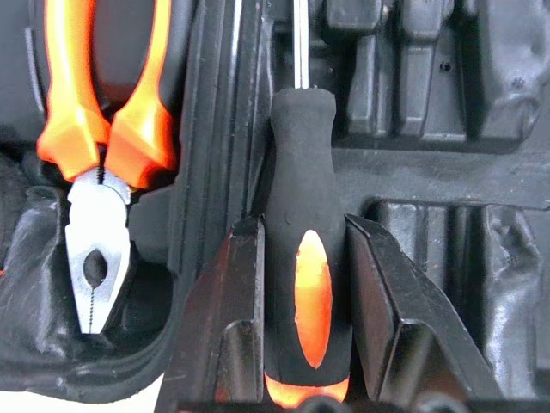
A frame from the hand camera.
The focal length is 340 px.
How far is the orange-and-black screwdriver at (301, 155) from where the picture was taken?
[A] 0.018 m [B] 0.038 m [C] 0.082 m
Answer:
C
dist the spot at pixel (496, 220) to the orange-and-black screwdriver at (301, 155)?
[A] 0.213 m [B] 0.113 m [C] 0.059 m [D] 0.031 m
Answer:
C
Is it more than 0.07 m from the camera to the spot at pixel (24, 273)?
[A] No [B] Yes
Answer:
B
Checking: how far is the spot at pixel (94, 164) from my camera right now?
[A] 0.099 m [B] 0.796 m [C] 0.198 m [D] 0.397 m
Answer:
A
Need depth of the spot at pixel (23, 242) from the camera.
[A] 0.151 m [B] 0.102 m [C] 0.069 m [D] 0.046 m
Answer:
B
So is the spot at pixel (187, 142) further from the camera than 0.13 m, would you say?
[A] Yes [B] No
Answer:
B
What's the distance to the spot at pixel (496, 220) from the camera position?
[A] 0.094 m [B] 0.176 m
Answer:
A
